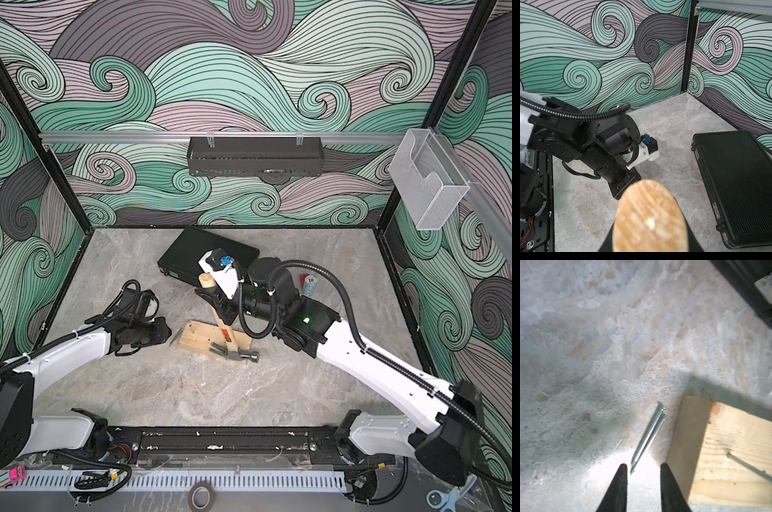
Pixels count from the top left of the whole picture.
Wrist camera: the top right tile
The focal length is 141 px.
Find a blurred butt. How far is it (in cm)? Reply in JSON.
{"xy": [649, 217], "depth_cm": 7.1}
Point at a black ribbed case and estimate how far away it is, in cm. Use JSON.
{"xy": [748, 185], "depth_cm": 38.6}
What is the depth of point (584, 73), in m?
0.570
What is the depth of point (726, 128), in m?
0.637
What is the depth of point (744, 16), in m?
0.508
